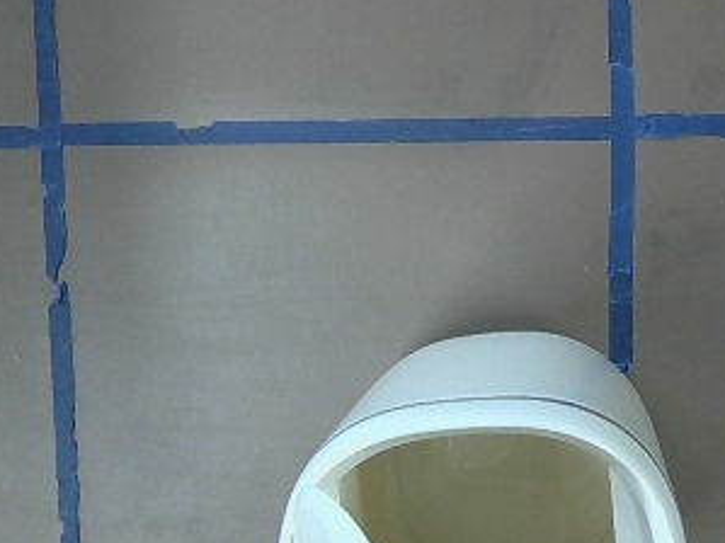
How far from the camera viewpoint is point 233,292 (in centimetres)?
49.9

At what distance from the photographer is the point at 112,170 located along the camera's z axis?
498mm

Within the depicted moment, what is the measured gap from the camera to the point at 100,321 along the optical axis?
0.512m

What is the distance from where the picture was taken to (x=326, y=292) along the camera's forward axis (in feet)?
1.610

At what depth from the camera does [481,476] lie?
0.487m

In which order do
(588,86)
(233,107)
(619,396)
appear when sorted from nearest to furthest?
(619,396), (588,86), (233,107)

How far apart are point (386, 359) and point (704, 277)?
0.460 feet

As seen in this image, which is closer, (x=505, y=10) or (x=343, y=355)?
(x=505, y=10)

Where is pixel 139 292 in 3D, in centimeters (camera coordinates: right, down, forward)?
(-9.5, 0.8, 50.7)

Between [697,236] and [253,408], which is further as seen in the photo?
[253,408]

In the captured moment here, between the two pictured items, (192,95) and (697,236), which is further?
(192,95)

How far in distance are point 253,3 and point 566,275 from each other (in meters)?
0.173

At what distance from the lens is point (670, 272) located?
1.511 feet

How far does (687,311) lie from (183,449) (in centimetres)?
22.8

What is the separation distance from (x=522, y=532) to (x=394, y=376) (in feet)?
0.353

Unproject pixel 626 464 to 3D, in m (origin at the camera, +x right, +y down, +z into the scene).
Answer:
(0.080, 0.059, 0.340)

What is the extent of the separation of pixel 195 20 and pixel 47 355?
0.527 ft

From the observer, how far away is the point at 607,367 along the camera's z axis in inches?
17.22

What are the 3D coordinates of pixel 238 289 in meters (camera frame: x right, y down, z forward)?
(-0.052, 0.007, 0.498)

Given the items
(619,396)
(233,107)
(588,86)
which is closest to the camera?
(619,396)

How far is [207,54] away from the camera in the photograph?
0.480m

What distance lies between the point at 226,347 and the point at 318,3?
15.4 centimetres

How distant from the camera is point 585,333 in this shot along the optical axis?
1.550 feet
